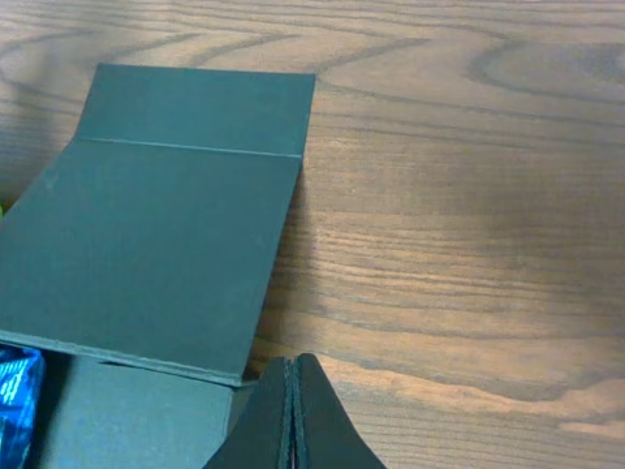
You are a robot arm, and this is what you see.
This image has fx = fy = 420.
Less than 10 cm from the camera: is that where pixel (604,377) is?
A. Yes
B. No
B. No
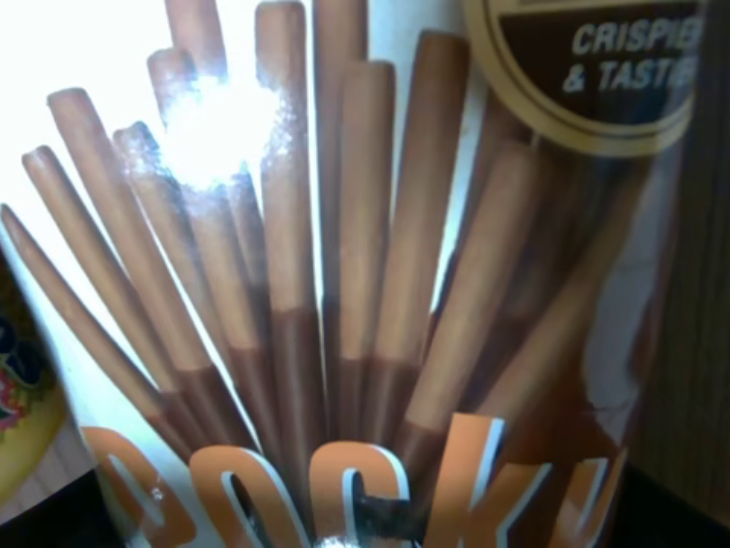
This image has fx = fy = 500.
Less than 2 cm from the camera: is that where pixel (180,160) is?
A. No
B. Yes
A. No
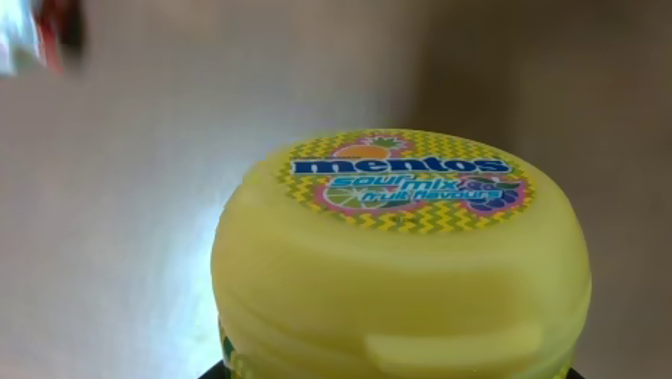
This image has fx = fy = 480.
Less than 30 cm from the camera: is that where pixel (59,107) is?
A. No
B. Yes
B. Yes
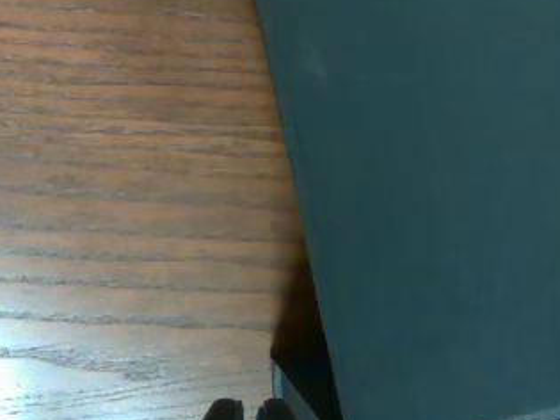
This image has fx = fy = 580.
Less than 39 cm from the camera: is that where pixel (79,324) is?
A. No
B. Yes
B. Yes
